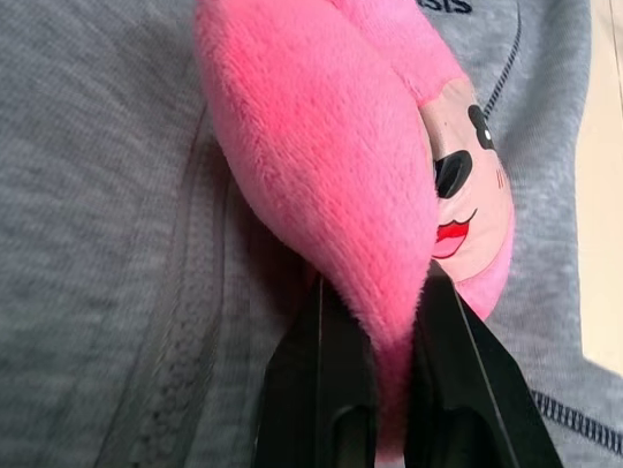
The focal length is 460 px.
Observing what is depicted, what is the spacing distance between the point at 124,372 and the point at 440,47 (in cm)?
9.5

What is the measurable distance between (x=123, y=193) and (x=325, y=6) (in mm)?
48

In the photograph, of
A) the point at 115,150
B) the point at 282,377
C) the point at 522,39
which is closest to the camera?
the point at 282,377

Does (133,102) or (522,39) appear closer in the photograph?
(133,102)

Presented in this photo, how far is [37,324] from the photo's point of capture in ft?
0.233

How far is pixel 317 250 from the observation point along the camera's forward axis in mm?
65

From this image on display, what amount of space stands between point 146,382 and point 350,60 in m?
0.062

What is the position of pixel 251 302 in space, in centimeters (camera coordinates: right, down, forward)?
(-1.2, 1.3, 9.0)

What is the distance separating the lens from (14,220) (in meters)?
0.072

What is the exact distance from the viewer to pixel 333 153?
0.213 feet

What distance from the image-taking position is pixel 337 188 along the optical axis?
0.064 m

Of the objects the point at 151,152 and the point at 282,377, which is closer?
the point at 282,377

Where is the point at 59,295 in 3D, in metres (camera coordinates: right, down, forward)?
(-0.040, 0.010, 0.073)

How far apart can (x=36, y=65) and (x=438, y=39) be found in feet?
0.279

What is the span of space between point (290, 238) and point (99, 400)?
0.132ft

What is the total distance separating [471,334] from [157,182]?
62 millimetres

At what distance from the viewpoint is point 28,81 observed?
0.079 meters

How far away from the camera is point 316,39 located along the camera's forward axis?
0.070 metres

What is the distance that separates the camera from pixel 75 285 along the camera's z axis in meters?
0.075

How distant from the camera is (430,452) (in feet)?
0.202

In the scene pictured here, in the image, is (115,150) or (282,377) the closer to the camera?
(282,377)

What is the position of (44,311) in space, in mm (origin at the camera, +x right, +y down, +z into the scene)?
(-42, 12, 72)

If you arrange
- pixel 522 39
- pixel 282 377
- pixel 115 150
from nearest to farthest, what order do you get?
1. pixel 282 377
2. pixel 115 150
3. pixel 522 39
